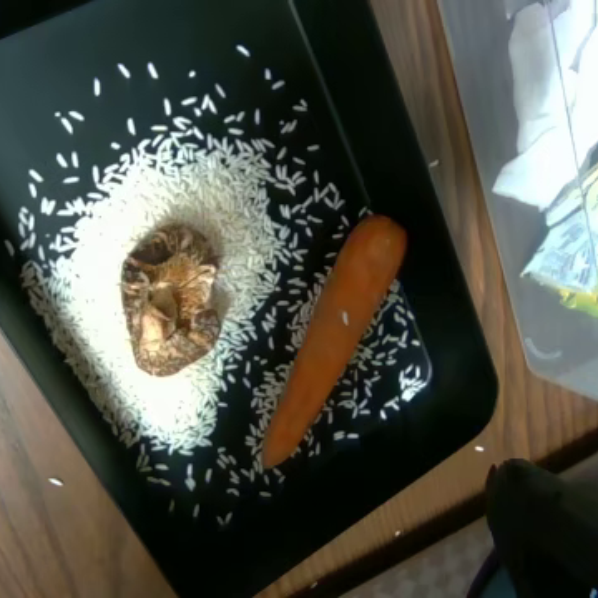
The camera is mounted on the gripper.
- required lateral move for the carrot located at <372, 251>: Right.
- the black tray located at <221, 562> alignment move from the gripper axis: Left 1 cm and down 17 cm.
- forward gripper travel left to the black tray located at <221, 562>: 12 cm.
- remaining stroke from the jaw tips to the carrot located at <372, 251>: 16 cm.
